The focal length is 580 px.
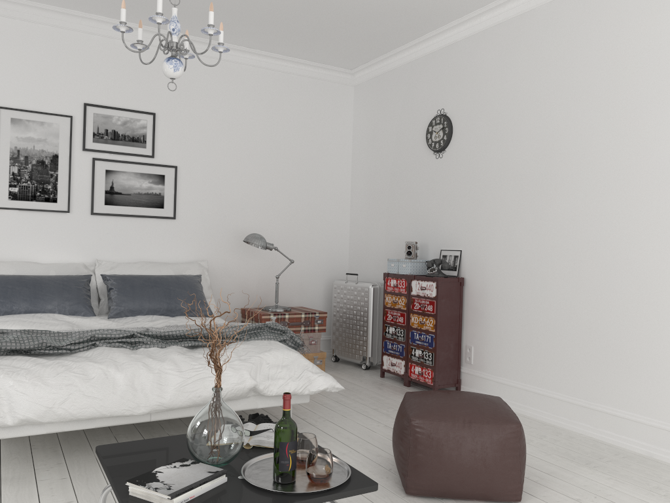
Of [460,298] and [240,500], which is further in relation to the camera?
[460,298]

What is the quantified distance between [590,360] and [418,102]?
2732 millimetres

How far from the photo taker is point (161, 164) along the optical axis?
5244 mm

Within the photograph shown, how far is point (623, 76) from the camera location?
11.6 feet

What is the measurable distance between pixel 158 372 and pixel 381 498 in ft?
4.20

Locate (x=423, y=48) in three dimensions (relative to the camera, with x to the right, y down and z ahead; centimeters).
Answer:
(79, -181, 520)

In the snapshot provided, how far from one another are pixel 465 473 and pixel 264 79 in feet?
14.2

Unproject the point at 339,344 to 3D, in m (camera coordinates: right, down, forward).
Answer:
(0.04, 0.92, 5.76)

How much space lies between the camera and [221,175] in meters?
5.53

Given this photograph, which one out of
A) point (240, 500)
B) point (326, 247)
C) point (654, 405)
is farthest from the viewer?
point (326, 247)

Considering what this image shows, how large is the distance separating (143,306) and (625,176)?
3506mm

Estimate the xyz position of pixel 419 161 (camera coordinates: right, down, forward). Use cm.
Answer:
(76, -81, 524)

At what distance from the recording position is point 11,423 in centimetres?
261

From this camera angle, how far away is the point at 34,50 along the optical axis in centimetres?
472

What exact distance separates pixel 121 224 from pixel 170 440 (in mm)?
3104

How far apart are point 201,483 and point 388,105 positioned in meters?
4.48

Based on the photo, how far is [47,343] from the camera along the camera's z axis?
10.2ft

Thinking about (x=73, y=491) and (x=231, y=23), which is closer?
(x=73, y=491)

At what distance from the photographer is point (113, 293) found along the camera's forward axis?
4519mm

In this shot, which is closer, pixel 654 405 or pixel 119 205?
pixel 654 405

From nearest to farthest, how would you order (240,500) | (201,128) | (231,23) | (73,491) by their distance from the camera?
(240,500) < (73,491) < (231,23) < (201,128)

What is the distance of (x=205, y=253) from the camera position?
5.46 meters

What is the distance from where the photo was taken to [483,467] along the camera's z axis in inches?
101
